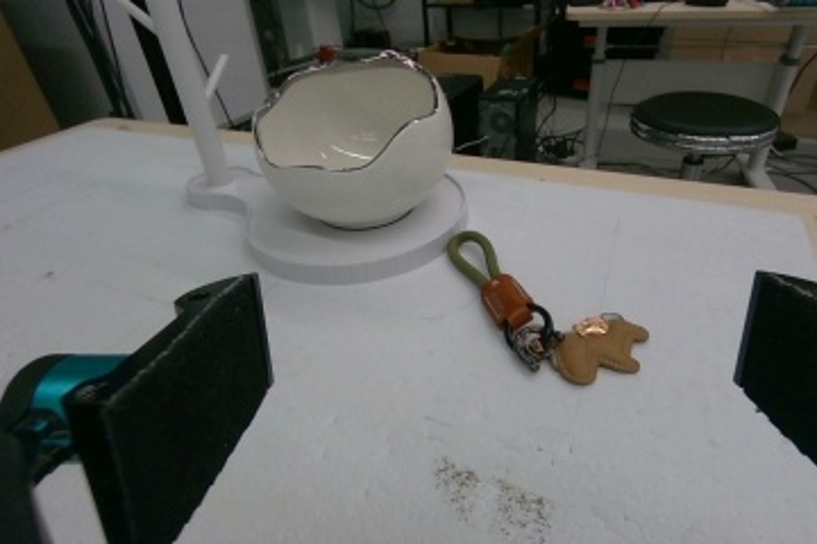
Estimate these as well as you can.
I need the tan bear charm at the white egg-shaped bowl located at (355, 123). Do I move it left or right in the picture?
left
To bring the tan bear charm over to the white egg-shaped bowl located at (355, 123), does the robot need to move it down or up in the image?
up
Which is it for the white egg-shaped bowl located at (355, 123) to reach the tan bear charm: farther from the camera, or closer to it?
closer
